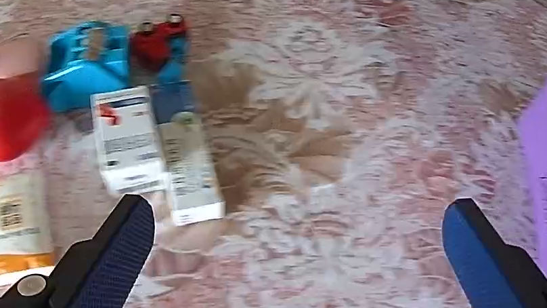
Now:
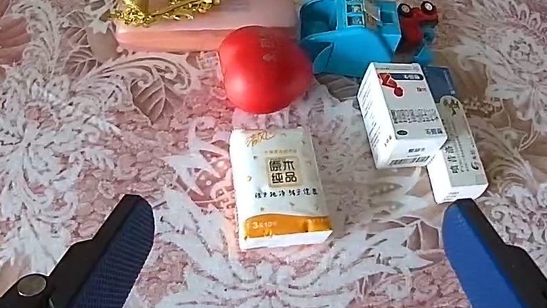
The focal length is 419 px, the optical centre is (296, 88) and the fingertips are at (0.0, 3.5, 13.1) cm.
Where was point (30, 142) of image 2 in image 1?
out of view
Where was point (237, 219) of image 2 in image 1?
out of view
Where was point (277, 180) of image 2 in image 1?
[6, 223]
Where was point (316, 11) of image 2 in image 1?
[60, 49]
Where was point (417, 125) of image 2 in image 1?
[129, 152]
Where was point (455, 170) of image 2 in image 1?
[182, 192]
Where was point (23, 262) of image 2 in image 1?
out of view
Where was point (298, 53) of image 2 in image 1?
[34, 97]
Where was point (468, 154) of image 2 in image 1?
[199, 172]
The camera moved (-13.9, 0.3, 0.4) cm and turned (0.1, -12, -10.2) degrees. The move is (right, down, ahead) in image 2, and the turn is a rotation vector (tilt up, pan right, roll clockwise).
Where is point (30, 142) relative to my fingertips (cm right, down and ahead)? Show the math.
Same point in image 1: out of view, so can't triangulate
Depth: about 25.5 cm
Right of the camera: about -19.1 cm
Down from the camera: about 3.8 cm
From the fingertips = (right, down, depth) - fingertips = (-19.1, 3.8, 25.5) - (0.0, 3.5, 13.1) = (-19.1, 0.3, 12.4) cm
Between the fingers? no
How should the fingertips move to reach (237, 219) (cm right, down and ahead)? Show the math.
Same point in image 1: out of view, so can't triangulate
Depth: about 25.0 cm
Right of the camera: about -3.6 cm
Down from the camera: about 8.1 cm
From the fingertips = (right, down, depth) - fingertips = (-3.6, 8.1, 25.0) - (0.0, 3.5, 13.1) = (-3.6, 4.6, 11.9) cm
Between the fingers? no
